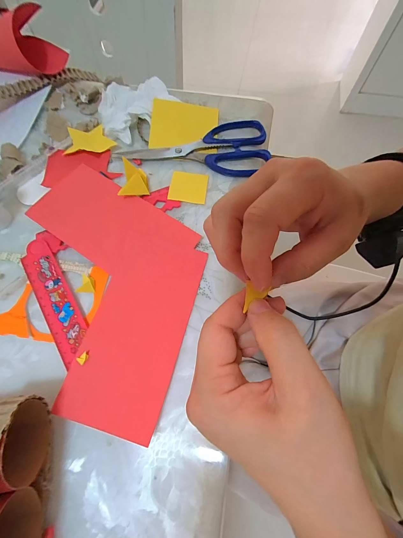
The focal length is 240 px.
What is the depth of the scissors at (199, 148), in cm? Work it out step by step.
Opposite edges: (116, 154), (261, 122)
Actual size parallel to the image plane: about 18.1 cm
Size in the image = sqrt((261 - 116)^2 + (154 - 122)^2) = 148 px
Depth = focal length * actual size / size in the image = 240 * 18.1 / 148 = 29.4 cm
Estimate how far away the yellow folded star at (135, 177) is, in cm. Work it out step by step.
Opposite edges: (123, 157), (123, 196)
Actual size parallel to the image plane: about 4.2 cm
Size in the image = 196 - 157 = 39 px
Depth = focal length * actual size / size in the image = 240 * 4.2 / 39 = 25.8 cm
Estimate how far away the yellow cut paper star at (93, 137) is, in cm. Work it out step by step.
Opposite edges: (69, 147), (116, 145)
Actual size parallel to the image plane: about 5.8 cm
Size in the image = sqrt((116 - 69)^2 + (147 - 145)^2) = 47 px
Depth = focal length * actual size / size in the image = 240 * 5.8 / 47 = 29.6 cm
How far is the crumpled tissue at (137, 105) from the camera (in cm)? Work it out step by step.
Opposite edges: (105, 133), (160, 80)
Actual size parallel to the image plane: about 10.1 cm
Size in the image = sqrt((160 - 105)^2 + (133 - 80)^2) = 76 px
Depth = focal length * actual size / size in the image = 240 * 10.1 / 76 = 31.9 cm
